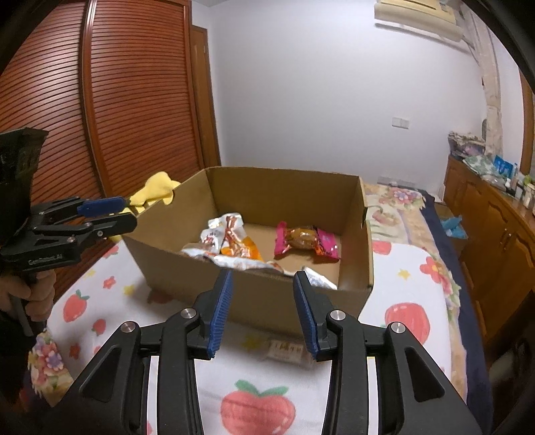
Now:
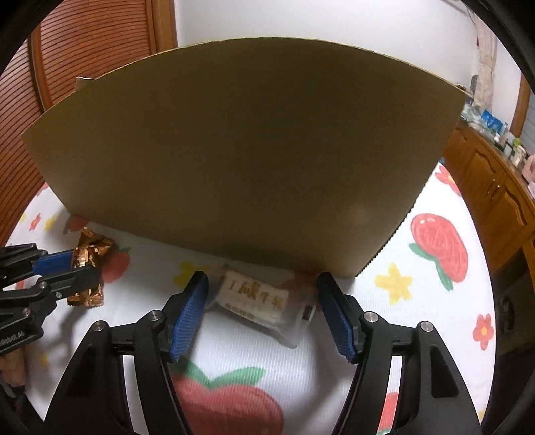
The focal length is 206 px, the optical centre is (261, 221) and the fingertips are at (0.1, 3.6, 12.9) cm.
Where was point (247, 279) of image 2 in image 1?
[283, 342]
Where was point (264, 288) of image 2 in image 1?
[291, 344]
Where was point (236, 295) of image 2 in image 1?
[278, 350]
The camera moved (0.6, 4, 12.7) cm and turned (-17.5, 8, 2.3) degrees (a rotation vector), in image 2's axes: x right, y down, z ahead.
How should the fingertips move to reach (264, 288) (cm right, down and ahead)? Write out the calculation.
Same point in image 1: (291, 344)
Lens distortion: too large to triangulate
Depth ≈ 11.0 cm
Right of the camera = (x - centre x) * depth / focal length = (264 - 261) * 11.0 / 206 = 0.2 cm
Down from the camera = (y - centre y) * depth / focal length = (288 - 221) * 11.0 / 206 = 3.6 cm
Offset = (right, down, depth) - fingertips = (0.2, 3.6, 11.0) - (0.1, 3.6, 12.9) = (0.1, 0.0, -1.9) cm
Between the fingers? yes
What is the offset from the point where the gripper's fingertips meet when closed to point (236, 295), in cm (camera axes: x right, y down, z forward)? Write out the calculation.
Same point in image 1: (278, 350)
Lens distortion: too large to triangulate
Depth ≈ 11.0 cm
Right of the camera ≈ -1.4 cm
Down from the camera ≈ 4.2 cm
Offset = (right, down, depth) - fingertips = (-1.4, 4.2, 11.0) - (0.1, 3.6, 12.9) = (-1.5, 0.6, -1.9) cm
Between the fingers? yes
